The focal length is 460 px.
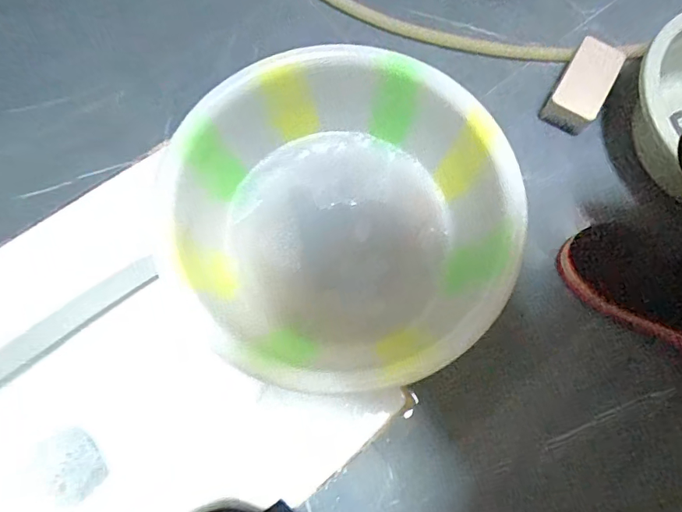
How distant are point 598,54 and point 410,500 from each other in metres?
0.58

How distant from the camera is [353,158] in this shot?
1.869 feet

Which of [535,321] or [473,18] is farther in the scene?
[473,18]

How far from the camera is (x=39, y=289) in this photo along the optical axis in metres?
0.56

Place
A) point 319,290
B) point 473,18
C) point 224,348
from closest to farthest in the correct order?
point 224,348, point 319,290, point 473,18

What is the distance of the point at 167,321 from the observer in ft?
1.84

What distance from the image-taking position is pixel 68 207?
22.37 inches

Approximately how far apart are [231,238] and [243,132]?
0.405 ft

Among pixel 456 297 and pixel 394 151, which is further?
pixel 394 151

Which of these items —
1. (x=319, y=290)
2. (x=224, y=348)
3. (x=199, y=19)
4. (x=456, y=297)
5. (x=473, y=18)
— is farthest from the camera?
(x=199, y=19)

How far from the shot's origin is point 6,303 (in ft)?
1.81

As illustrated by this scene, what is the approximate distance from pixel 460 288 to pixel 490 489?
0.710ft

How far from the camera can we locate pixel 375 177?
0.57 m

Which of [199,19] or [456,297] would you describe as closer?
[456,297]

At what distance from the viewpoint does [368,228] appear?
1.823 ft

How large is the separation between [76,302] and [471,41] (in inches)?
24.05

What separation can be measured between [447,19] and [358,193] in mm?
304

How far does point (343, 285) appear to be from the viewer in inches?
21.25

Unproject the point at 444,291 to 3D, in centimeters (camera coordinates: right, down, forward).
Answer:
(11.6, 4.0, 50.9)

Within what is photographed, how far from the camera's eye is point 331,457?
0.49m

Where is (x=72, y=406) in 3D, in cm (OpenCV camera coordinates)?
(-37.7, 21.1, 66.9)

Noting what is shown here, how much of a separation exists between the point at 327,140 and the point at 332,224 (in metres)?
0.10

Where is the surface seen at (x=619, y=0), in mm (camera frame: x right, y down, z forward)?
(410, -376, 658)
